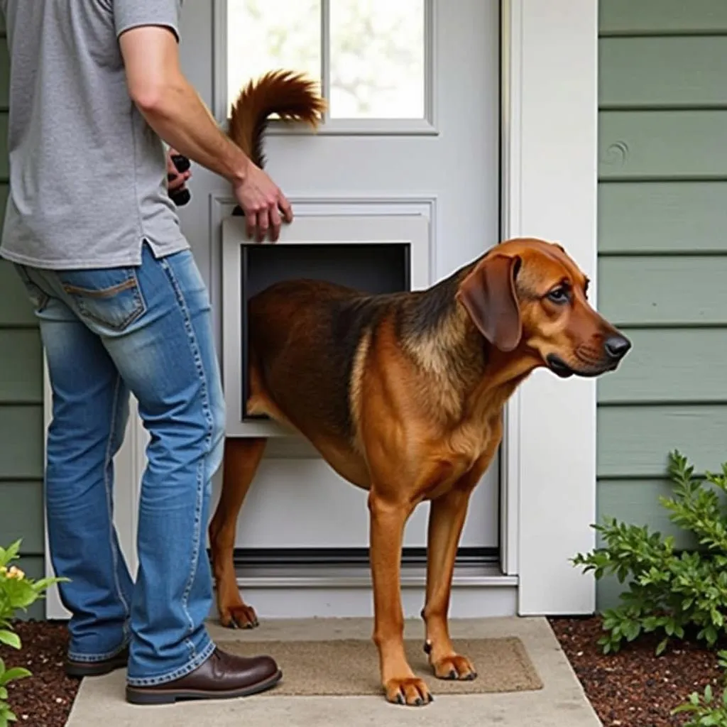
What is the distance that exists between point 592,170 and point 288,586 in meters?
1.34

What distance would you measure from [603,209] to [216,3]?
1.15 m

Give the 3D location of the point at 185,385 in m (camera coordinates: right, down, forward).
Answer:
(-0.37, 0.05, 3.18)

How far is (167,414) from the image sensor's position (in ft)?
10.5

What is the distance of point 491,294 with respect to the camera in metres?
3.15

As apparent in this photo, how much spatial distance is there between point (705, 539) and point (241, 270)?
1358 millimetres

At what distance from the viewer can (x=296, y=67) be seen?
400 cm

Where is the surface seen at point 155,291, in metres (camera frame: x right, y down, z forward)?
(-0.43, -0.15, 3.10)

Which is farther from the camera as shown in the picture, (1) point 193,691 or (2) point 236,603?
(2) point 236,603

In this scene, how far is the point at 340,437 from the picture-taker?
11.8ft

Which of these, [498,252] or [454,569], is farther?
[454,569]

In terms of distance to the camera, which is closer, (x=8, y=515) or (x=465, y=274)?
(x=465, y=274)

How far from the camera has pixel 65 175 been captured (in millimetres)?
3068

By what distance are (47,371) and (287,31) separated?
110 cm

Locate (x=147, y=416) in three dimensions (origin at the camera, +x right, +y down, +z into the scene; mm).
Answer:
(-461, 113, 3221)

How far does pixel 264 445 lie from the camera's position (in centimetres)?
400

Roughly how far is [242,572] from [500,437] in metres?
0.96

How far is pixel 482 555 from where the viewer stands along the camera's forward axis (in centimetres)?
412

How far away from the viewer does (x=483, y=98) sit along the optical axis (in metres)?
4.01

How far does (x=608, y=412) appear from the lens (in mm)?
3963

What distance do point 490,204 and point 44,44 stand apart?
1.40m
